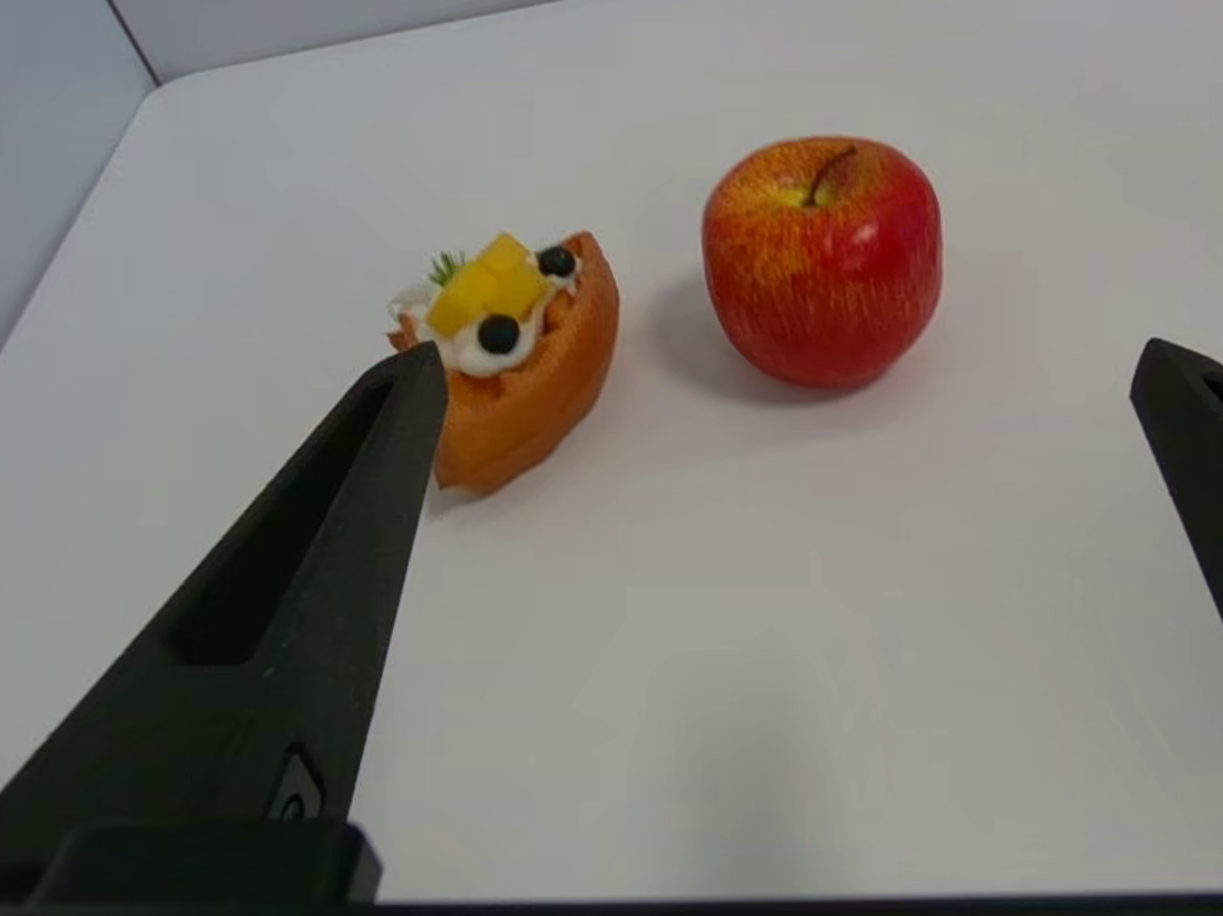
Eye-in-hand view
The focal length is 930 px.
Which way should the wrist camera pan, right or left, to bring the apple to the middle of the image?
right

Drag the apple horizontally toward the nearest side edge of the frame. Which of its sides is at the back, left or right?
left

